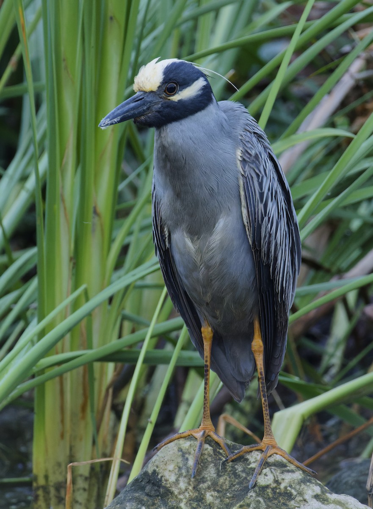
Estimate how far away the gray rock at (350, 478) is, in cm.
946.7
